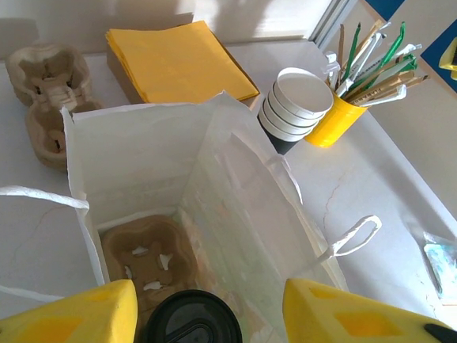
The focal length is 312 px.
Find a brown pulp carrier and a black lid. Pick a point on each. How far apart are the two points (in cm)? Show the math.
Brown pulp carrier: at (145, 251), depth: about 41.6 cm
Black lid: at (192, 334), depth: about 26.8 cm
Offset across the image: about 7.9 cm
Depth offset = 41.6 - 26.8 = 14.8 cm
Straight-line distance = sqrt(offset across the image^2 + depth offset^2) = sqrt(7.9^2 + 14.8^2) = 16.8 cm
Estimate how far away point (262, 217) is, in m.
0.229
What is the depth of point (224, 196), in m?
0.278
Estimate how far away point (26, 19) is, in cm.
50.8
